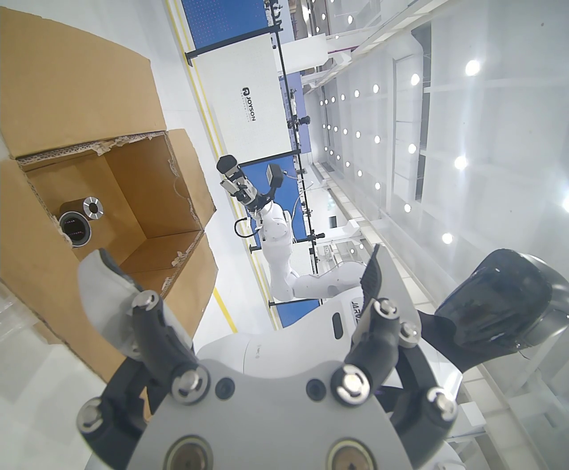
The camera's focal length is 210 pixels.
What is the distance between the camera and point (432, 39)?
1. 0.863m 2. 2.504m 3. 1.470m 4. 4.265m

4. 4.265m

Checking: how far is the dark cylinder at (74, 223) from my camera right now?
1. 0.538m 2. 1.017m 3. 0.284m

3. 0.284m

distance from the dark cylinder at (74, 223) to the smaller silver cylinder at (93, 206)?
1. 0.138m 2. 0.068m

2. 0.068m

